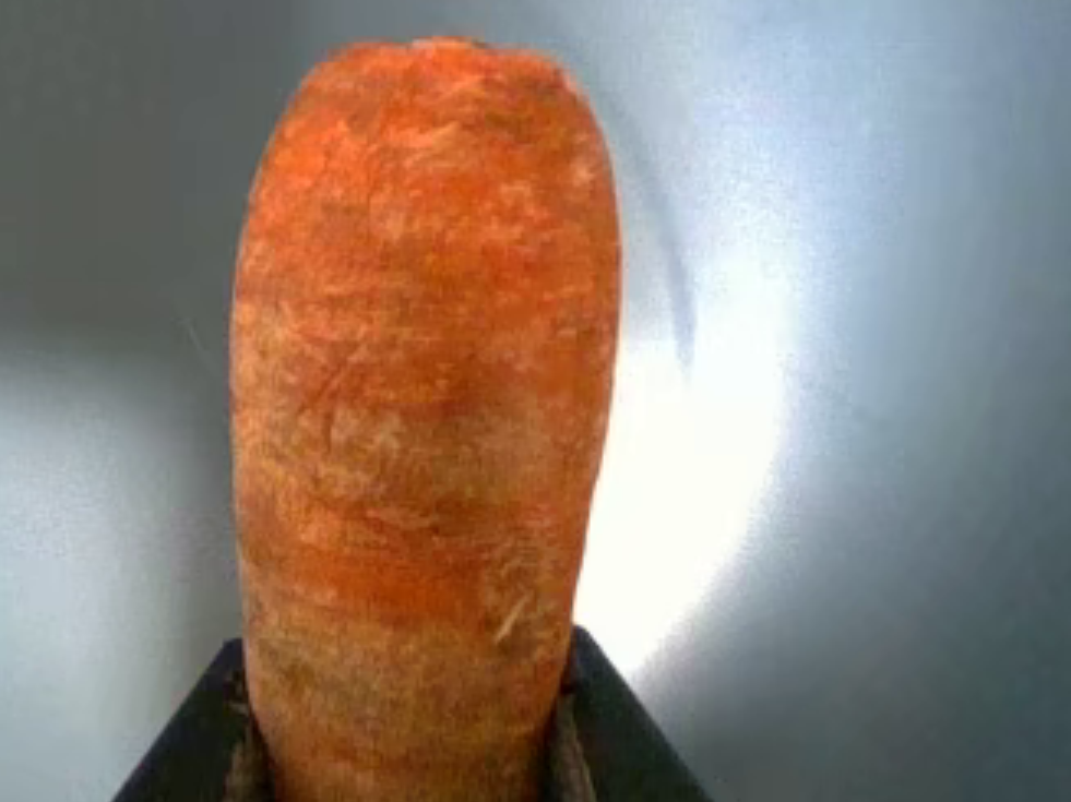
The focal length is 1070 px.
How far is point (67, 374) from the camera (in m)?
0.139
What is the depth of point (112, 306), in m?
0.138
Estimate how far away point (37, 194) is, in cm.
13.5
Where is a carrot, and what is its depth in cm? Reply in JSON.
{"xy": [427, 266], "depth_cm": 6.9}
